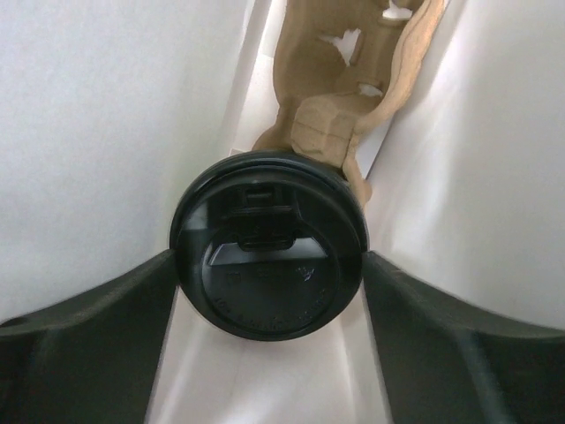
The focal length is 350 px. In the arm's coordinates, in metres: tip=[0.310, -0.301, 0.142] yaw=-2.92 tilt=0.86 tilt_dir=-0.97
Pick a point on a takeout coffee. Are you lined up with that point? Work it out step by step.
Takeout coffee: at (269, 231)
Where the gripper would land, going straight down: (270, 259)
Gap right in the picture ~ 0.005 m
Gap up in the picture ~ 0.014 m
Picture right, in the arm's axes = (cos(yaw), sin(yaw)) = (cos(-2.92), sin(-2.92)) = (-0.976, -0.220)
Picture up, in the arm's axes = (-sin(yaw), cos(yaw)) = (0.220, -0.976)
Move = gap right * picture right + gap up * picture up = 0.005 * (-0.976, -0.220) + 0.014 * (0.220, -0.976) = (-0.002, -0.015) m
New position = tip + move = (0.310, -0.301) + (-0.002, -0.015) = (0.308, -0.316) m
Length of the move = sqrt((-0.002)**2 + (-0.015)**2) = 0.015 m
Lined up (within 0.02 m)? 0.015 < 0.02, so yes
